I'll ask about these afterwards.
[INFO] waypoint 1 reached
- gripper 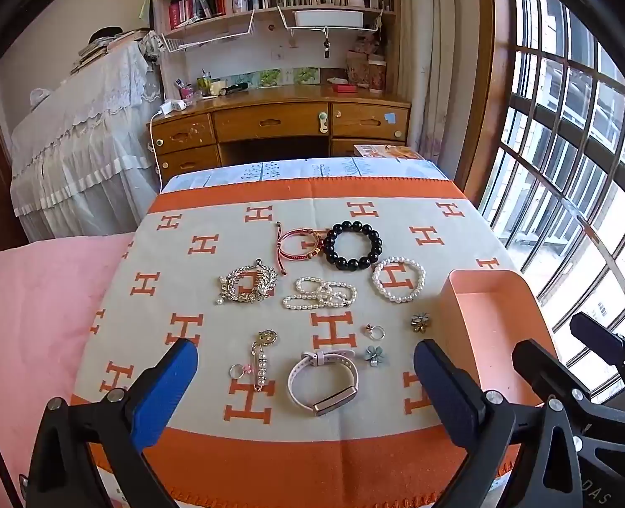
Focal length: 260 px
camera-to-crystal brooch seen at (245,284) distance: 0.317 metres
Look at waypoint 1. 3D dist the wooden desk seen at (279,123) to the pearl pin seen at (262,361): 0.988 metres
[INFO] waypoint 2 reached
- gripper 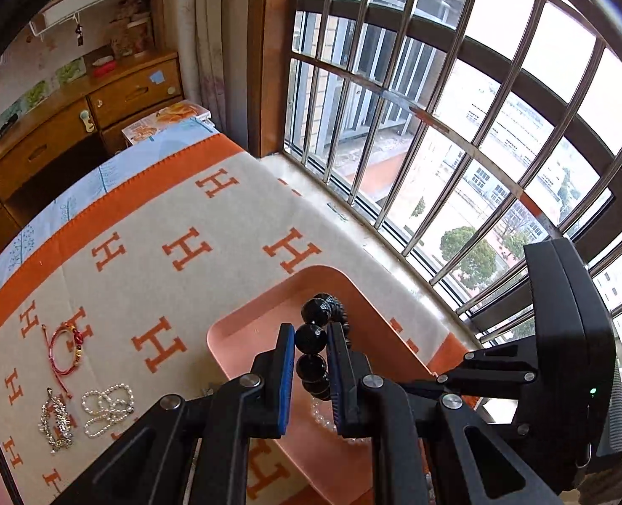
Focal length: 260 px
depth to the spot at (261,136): 0.836 metres
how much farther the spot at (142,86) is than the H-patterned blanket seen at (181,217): 0.314 metres
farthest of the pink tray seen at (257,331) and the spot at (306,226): the spot at (306,226)
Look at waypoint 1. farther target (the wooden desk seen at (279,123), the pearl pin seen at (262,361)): the wooden desk
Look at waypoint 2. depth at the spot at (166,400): 0.062 metres
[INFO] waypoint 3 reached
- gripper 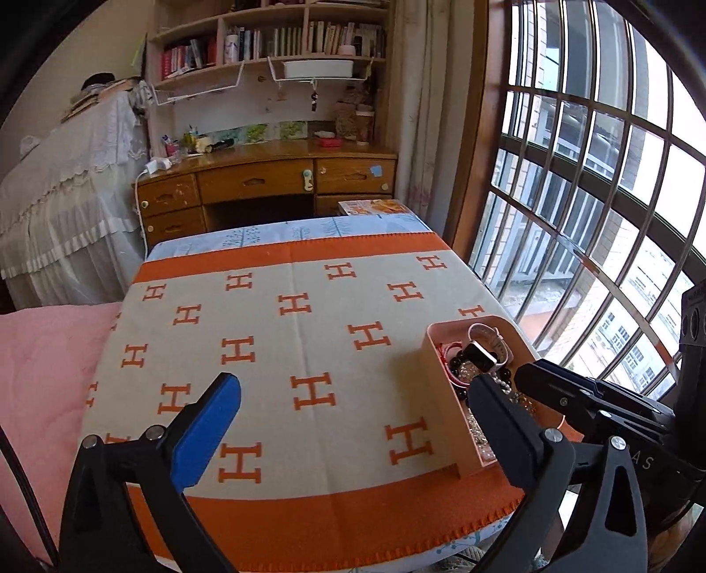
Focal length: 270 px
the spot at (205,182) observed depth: 0.929 metres
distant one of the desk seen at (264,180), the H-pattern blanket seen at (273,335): the desk
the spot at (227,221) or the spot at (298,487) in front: the spot at (298,487)
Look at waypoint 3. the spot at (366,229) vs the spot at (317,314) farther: the spot at (366,229)
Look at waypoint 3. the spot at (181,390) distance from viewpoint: 0.270 metres
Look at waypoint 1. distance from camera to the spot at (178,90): 1.081 metres
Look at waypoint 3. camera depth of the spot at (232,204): 1.055 metres
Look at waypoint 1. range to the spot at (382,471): 0.158 metres
